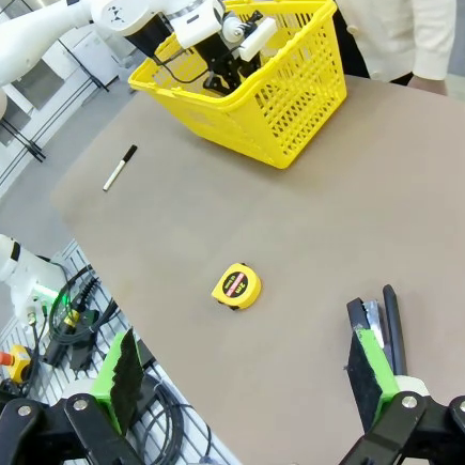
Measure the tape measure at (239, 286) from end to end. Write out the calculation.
Real size ≈ 5.8 cm
Opposite edges: (228, 304), (251, 269)
Size in the image = √((251 - 228)² + (304 - 269)²) = 42 px
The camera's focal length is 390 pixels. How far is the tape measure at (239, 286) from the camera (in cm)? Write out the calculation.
Distance from the camera = focal length × real size / size in the image = 390 × 5.8 / 42 = 53.9 cm
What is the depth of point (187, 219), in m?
0.68
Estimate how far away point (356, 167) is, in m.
0.56
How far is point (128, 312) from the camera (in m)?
0.63
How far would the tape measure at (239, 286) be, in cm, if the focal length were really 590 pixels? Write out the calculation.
Distance from the camera = focal length × real size / size in the image = 590 × 5.8 / 42 = 81.5 cm
